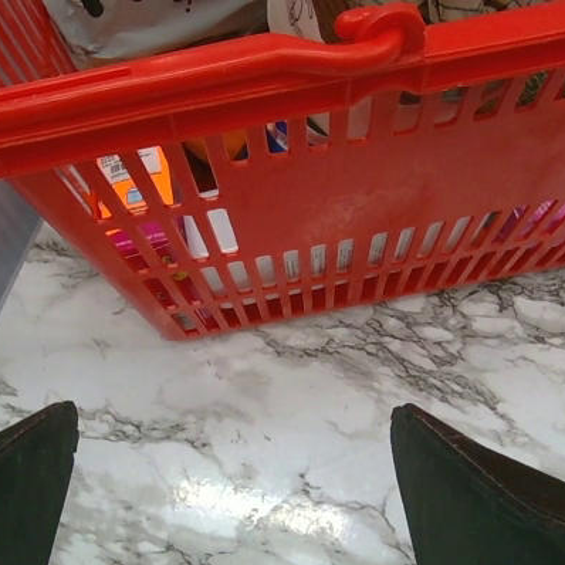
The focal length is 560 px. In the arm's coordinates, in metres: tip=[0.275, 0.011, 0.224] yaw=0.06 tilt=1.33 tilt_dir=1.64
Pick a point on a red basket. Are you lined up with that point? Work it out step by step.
Red basket: pixel (474, 180)
Where the gripper would land if lowered straight down: (269, 529)
Gap right in the picture: about 0.103 m
Gap up in the picture: about 0.132 m
Picture right, in the arm's axes = (cos(yaw), sin(yaw)) = (cos(0.06), sin(0.06)) = (0.998, 0.060)
Picture up, in the arm's axes = (-sin(yaw), cos(yaw)) = (-0.060, 0.998)
Move = gap right * picture right + gap up * picture up = 0.103 * (0.998, 0.060) + 0.132 * (-0.060, 0.998) = (0.095, 0.138) m
Goal = tip + move = (0.275, 0.011) + (0.095, 0.138) = (0.370, 0.149) m
Length of the move = sqrt(0.095^2 + 0.138^2) = 0.168 m
Lined up (within 0.02 m)? 0.168 >= 0.02, so no
